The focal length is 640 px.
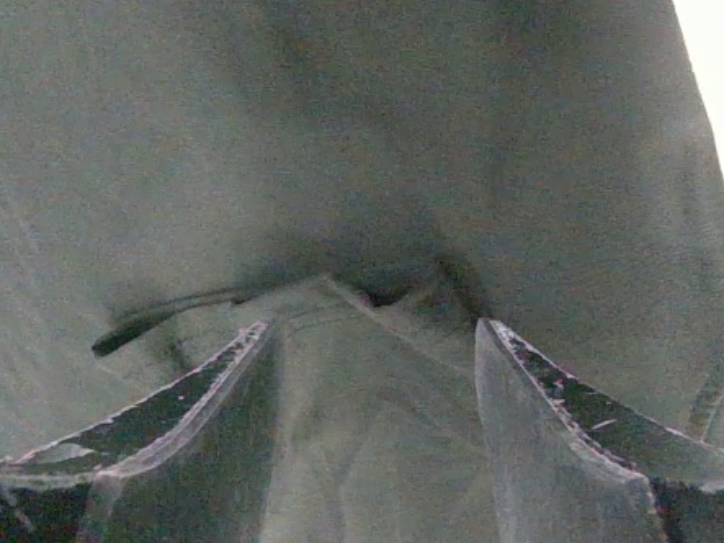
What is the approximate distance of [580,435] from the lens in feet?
0.255

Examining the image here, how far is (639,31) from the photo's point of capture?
5.15 inches

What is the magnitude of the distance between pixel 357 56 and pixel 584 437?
0.113 m

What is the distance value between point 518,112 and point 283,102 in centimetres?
6.6

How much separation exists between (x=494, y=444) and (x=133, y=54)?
0.506 feet

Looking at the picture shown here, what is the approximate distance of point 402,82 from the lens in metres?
0.154

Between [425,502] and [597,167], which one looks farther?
[425,502]

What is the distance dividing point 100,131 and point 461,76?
0.129 metres

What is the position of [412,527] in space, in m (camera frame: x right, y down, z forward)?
(0.018, 0.091, 0.226)

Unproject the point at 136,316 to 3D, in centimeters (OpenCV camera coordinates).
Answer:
(-8.7, 1.7, 24.5)

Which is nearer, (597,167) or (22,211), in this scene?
(597,167)

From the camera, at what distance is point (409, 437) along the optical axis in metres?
0.203

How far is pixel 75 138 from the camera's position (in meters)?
0.218

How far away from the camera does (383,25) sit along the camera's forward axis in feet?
0.491

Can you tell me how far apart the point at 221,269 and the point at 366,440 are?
2.98 inches

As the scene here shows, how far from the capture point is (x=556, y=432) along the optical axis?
0.080 m

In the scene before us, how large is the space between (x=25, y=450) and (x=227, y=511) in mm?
299

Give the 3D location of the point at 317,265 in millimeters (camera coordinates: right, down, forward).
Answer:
(-13, -2, 193)

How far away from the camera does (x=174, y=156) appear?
20.3cm

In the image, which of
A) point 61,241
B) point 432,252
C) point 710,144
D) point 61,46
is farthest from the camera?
point 61,241

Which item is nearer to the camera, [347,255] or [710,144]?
[710,144]

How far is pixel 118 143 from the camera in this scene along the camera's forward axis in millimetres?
211

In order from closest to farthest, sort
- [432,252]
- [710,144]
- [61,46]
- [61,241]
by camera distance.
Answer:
1. [710,144]
2. [432,252]
3. [61,46]
4. [61,241]
